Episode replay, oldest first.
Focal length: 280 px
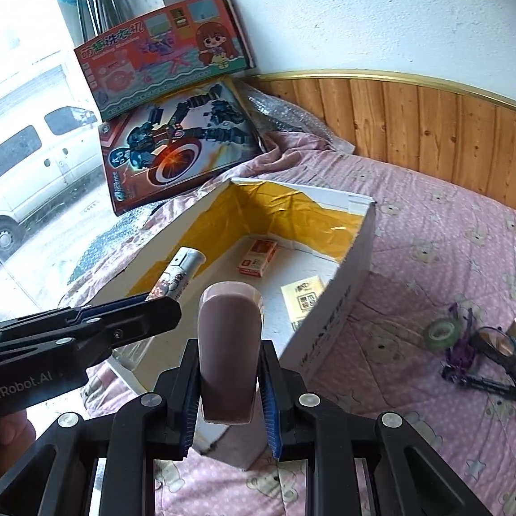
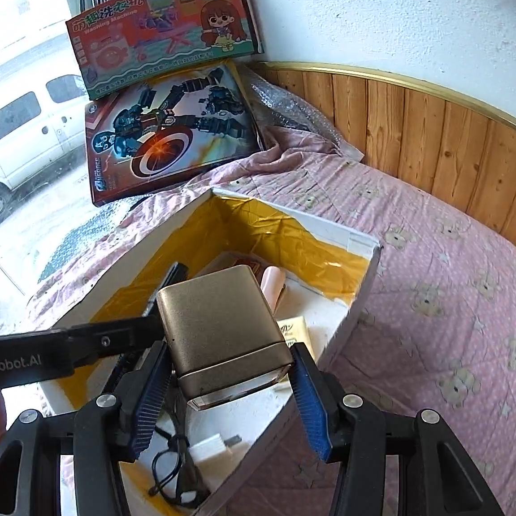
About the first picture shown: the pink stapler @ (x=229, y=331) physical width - 2.1 centimetres
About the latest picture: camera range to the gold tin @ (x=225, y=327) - 11.3 centimetres
